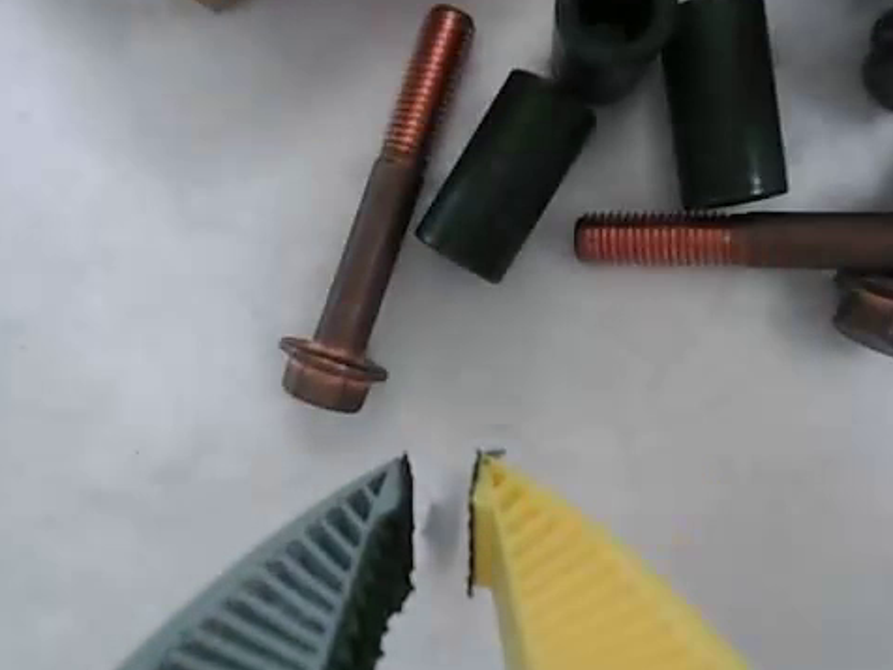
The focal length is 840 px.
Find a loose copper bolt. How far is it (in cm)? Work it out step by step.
Location: (378, 222)
Endpoints: (321, 406), (411, 55)
Apparent span = sqrt((411 - 321)^2 + (406 - 55)^2) = 362 px
Physical span ≈ 6.5 cm
Distance = focal length * physical span / apparent span = 840 * 6.5 / 362 = 15.1 cm
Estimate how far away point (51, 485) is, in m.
0.167
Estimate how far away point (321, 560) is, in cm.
10.2
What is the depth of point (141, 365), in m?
0.164
